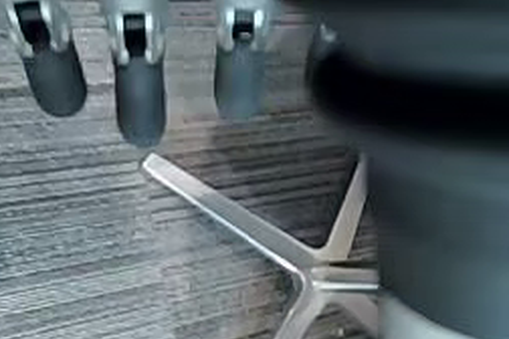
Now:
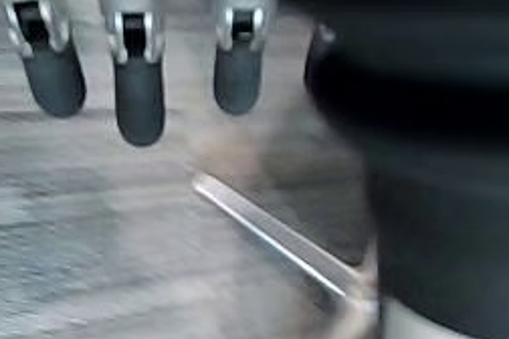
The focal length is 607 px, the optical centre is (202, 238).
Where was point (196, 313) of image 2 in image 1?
[146, 299]
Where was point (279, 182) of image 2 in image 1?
[232, 161]
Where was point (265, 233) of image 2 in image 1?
[219, 214]
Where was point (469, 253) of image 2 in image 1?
on the gripper
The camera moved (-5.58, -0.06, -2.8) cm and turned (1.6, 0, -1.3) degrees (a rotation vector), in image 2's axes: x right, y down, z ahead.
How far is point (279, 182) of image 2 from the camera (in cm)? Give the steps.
Match in image 1: (232, 161)
Lens distortion: small
With the camera's turn undone = (232, 161) rotated by (-1.6, 0, 1.3) degrees = (233, 179)
Disparity in x = 233 - 279 = -46 px
Pixels from centre = 233 - 202 = 31 px
Depth = (focal length × move right - pixels from centre × move ahead) / disparity = (607 × (-5.58) - 31 × (-2.8)) / (-46) = (-3387.06 - (-86.8)) / (-46) = -3300.26 / (-46) = 71.7 cm
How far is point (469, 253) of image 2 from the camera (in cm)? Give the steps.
Match in image 1: it moves with the camera, so can't triangulate
Depth by eye ≈ 5.8 cm
